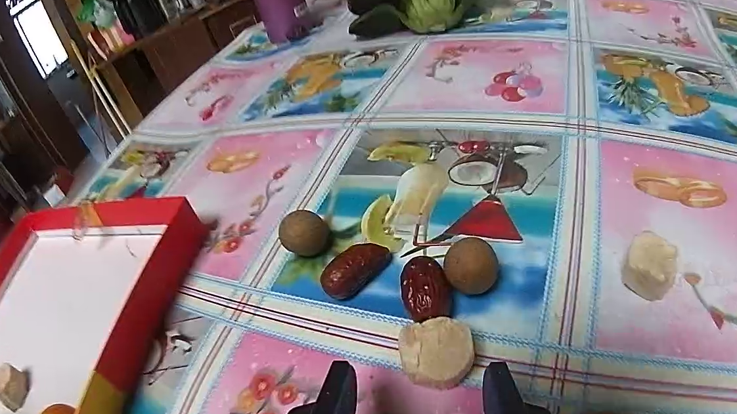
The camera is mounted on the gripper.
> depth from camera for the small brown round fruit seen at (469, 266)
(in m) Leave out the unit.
0.149
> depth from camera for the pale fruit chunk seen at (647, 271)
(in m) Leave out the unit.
0.136
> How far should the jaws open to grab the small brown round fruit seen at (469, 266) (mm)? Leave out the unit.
20
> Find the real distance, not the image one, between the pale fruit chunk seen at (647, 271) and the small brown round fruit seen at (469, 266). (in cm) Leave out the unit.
6.9
